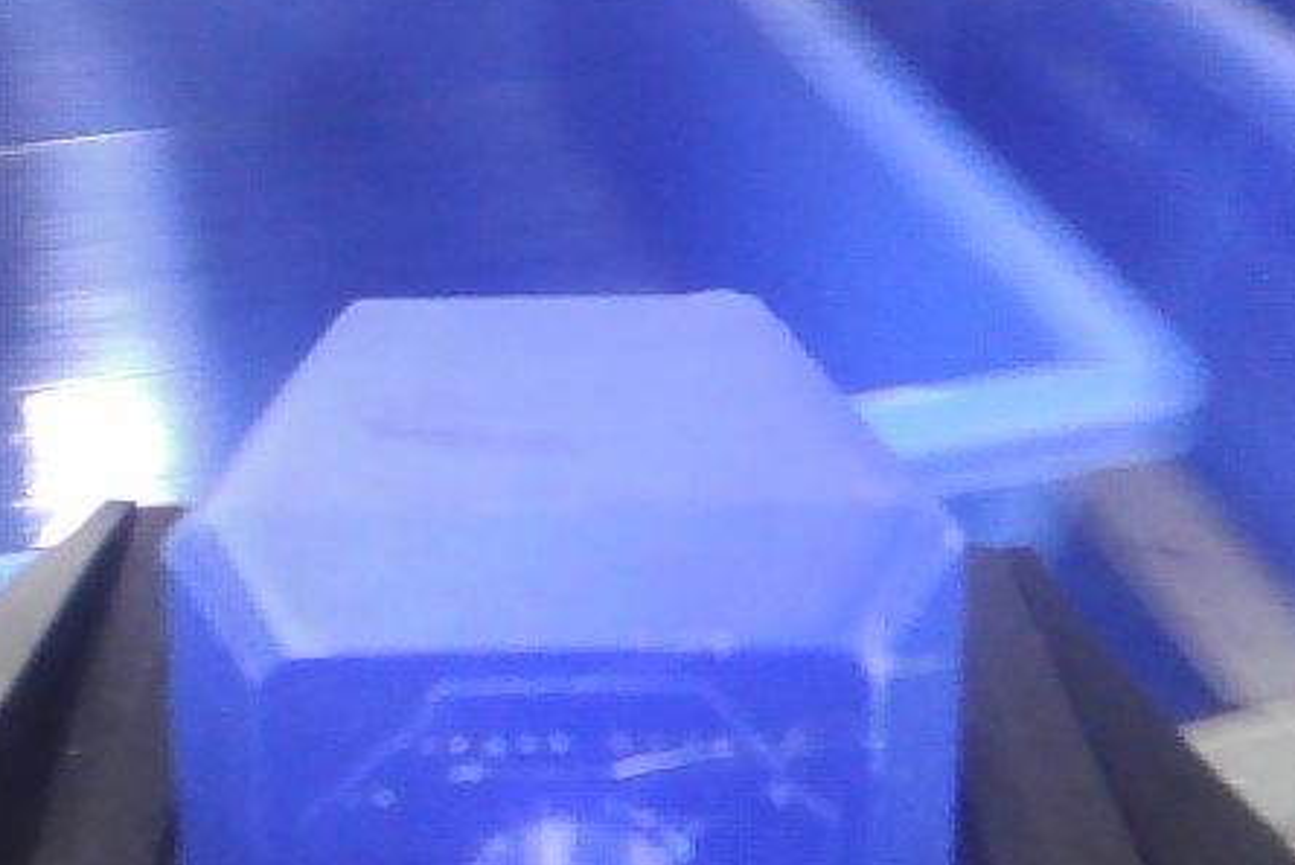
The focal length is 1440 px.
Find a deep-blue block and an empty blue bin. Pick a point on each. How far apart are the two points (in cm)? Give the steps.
Deep-blue block: at (566, 551), depth ~ 7.8 cm
Empty blue bin: at (312, 62), depth ~ 70.1 cm
Gap across the image ~ 17.6 cm
Depth gap = 70.1 - 7.8 = 62.3 cm
Distance = sqrt(gap across the image**2 + depth gap**2) = sqrt(17.6**2 + 62.3**2) = 64.7 cm
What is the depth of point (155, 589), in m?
0.10
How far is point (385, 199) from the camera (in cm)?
67.6
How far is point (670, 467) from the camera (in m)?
0.09
